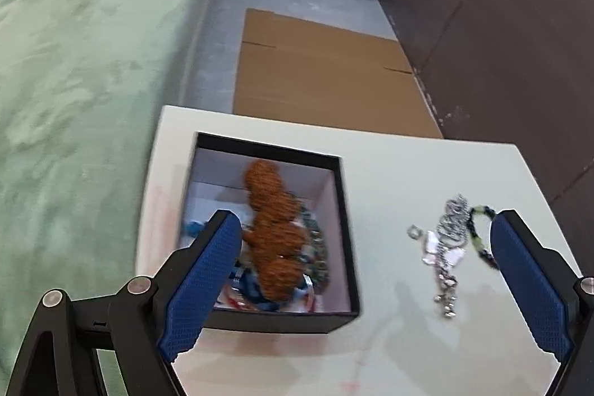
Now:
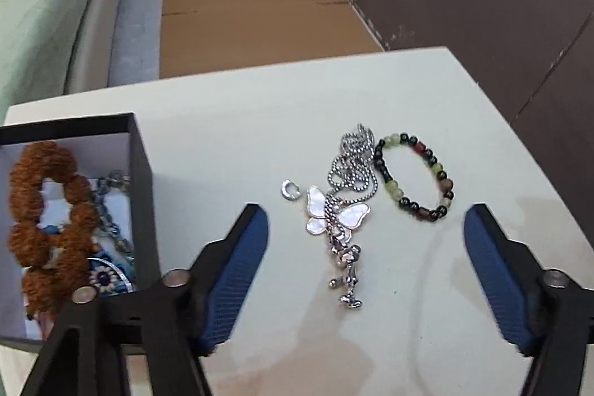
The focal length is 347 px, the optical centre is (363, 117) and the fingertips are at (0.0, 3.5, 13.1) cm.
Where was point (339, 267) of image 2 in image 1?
[442, 288]
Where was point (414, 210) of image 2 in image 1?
[488, 260]
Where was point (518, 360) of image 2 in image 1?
[555, 367]
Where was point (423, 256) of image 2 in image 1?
[491, 291]
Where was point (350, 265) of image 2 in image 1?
[450, 288]
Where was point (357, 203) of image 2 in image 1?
[456, 248]
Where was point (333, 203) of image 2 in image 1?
[442, 245]
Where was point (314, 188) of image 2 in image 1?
[432, 233]
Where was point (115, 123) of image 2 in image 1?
[323, 161]
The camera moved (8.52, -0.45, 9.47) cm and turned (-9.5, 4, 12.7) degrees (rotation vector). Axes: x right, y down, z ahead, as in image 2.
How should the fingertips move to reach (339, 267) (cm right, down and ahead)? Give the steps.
In image 1: (442, 288)
Lens distortion: too large to triangulate
Depth ≈ 18.7 cm
Right of the camera ≈ -1.4 cm
Down from the camera ≈ 8.7 cm
From the fingertips = (right, down, depth) − fingertips = (-1.4, 8.7, 18.7) − (0.0, 3.5, 13.1) = (-1.4, 5.2, 5.6) cm
Between the fingers? no
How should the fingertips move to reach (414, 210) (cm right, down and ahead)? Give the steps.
In image 1: (488, 260)
Lens distortion: too large to triangulate
Depth ≈ 22.3 cm
Right of the camera ≈ 3.3 cm
Down from the camera ≈ 6.2 cm
From the fingertips = (right, down, depth) − fingertips = (3.3, 6.2, 22.3) − (0.0, 3.5, 13.1) = (3.3, 2.7, 9.2) cm
Between the fingers? no
